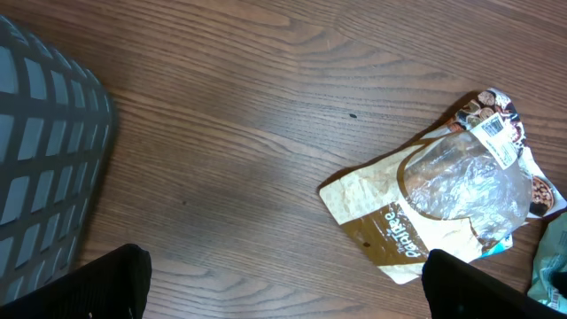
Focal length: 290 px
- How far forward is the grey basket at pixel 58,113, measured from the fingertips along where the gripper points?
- Counting only the direction the gripper points, the grey basket at pixel 58,113 is ahead of the jaw tips by 4.2 inches.
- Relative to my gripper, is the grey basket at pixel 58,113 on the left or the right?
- Aligning the TCP with the grey basket at pixel 58,113 requires a shift to the left.
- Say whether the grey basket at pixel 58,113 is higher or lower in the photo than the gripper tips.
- The grey basket at pixel 58,113 is higher in the photo.
